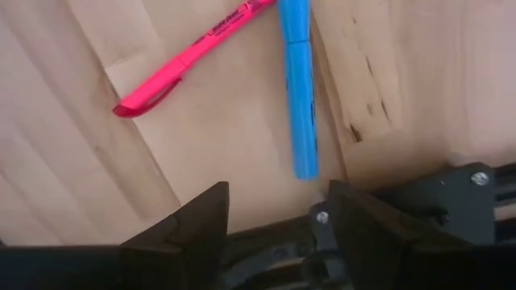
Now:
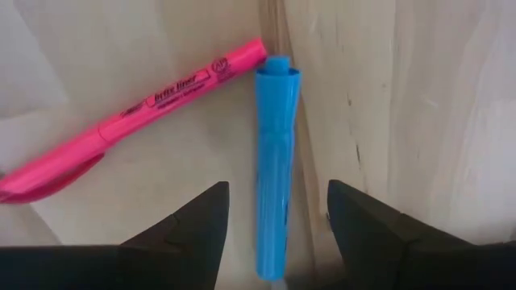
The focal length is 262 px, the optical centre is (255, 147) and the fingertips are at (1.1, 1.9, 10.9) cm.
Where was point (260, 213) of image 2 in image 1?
[292, 115]
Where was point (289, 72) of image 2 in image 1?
out of view
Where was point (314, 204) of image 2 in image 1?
[339, 116]
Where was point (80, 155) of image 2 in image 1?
[167, 77]
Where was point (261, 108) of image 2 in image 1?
[283, 25]
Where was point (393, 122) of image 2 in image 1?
[394, 34]
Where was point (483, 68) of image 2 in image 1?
out of view
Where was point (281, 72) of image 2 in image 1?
out of view
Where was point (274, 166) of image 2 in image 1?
[298, 70]
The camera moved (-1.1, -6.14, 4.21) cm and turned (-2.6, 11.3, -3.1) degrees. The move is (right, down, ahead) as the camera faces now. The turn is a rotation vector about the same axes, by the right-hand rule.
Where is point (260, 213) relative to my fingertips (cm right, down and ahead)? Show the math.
Match in image 1: (292, 115)
Lens distortion: small
With the camera's turn undone = (292, 115) rotated by (2.6, -11.3, 3.1) degrees = (242, 104)
Disparity in y = 104 - 213 = -109 px
Pixels from centre = 104 - 147 = -43 px
Depth = (focal length * move down - pixels from centre * move ahead) / disparity = (262 * (-6.14) - (-43) * 4.21) / (-109) = (-1608.68 - (-181.03)) / (-109) = -1427.65 / (-109) = 13.1 cm
Right of the camera = (x - centre x) * depth / focal length = (260 - 255) * 13.1 / 262 = 0.2 cm
Down from the camera = (y - centre y) * depth / focal length = (213 - 147) * 13.1 / 262 = 3.3 cm
From the fingertips = (right, down, depth) - fingertips = (0.2, 3.3, 13.1) - (1.1, 1.9, 10.9) = (-0.9, 1.4, 2.2) cm
Between the fingers? no
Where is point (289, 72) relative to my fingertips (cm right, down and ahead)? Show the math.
Match in image 1: out of view, so can't triangulate
Estimated depth ~ 10.2 cm
Right of the camera = (x - centre x) * depth / focal length = (289 - 255) * 10.2 / 262 = 1.3 cm
Down from the camera = (y - centre y) * depth / focal length = (72 - 147) * 10.2 / 262 = -2.9 cm
From the fingertips = (right, down, depth) - fingertips = (1.3, -2.9, 10.2) - (1.1, 1.9, 10.9) = (0.2, -4.8, -0.7) cm
Between the fingers? no
